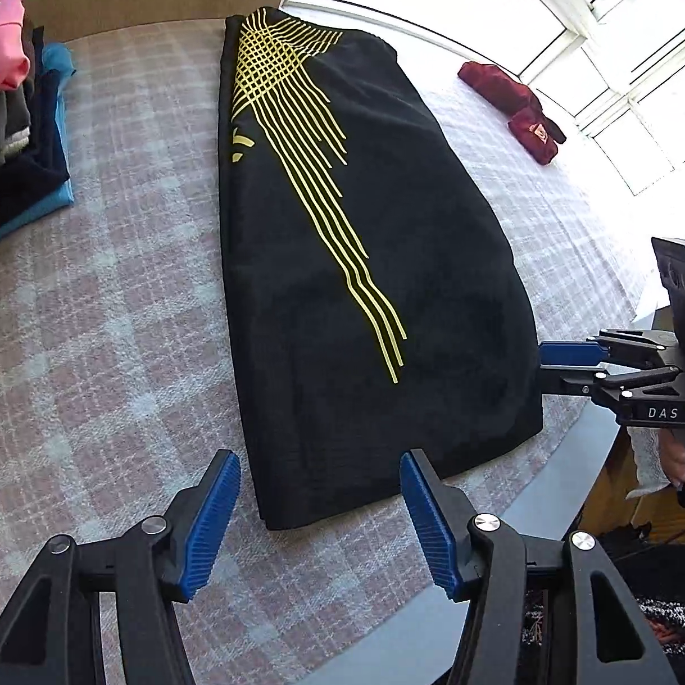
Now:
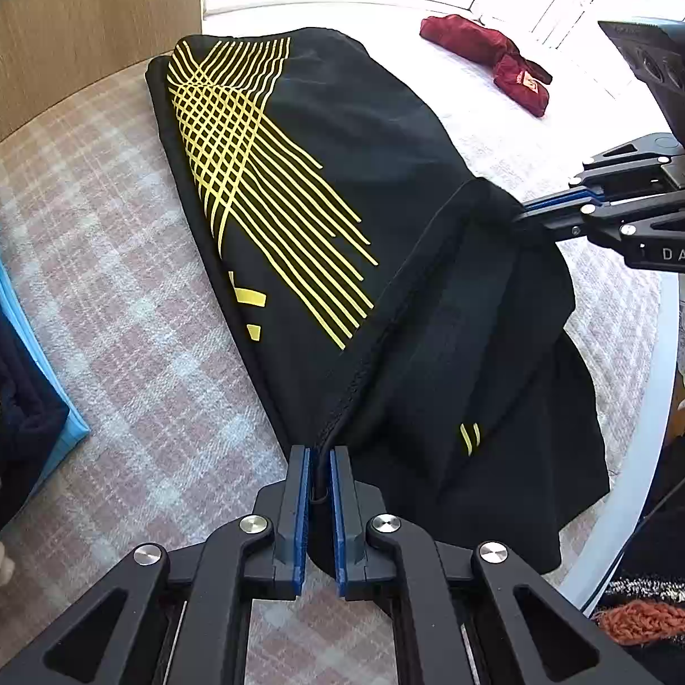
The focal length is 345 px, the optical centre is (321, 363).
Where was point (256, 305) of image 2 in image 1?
[246, 146]
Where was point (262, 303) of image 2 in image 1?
[251, 145]
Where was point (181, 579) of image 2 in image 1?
on the gripper
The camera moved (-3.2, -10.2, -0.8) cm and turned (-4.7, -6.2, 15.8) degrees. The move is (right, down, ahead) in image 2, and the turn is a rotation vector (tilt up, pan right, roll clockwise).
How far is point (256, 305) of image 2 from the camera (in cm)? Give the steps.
Match in image 1: (246, 146)
Lens distortion: too large to triangulate
Depth ≈ 18.4 cm
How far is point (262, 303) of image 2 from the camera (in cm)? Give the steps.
Match in image 1: (251, 145)
Lens distortion: too large to triangulate
Depth ≈ 18.4 cm
